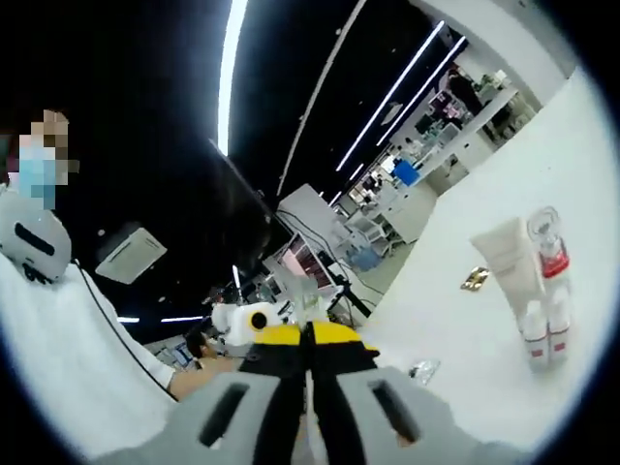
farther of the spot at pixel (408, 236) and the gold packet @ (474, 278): spot at pixel (408, 236)
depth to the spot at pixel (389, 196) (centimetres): 301
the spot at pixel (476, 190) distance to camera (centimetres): 61
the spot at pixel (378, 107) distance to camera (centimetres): 383
